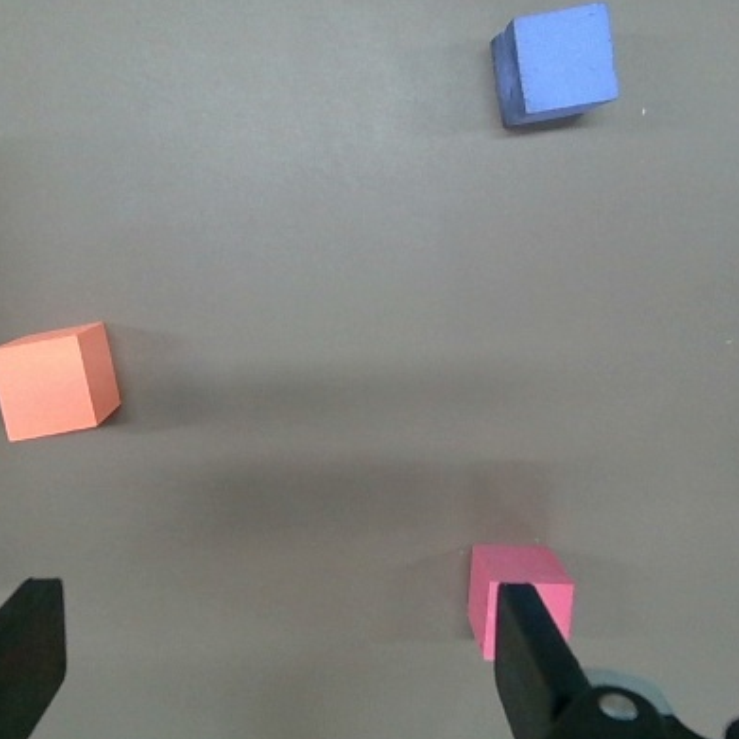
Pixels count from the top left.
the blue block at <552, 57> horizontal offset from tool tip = right: 0.147 metres
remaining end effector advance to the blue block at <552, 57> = 0.303 metres
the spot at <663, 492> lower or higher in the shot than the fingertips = higher
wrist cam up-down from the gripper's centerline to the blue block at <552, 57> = up: 0.199 metres
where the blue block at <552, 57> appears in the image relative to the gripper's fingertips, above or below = above
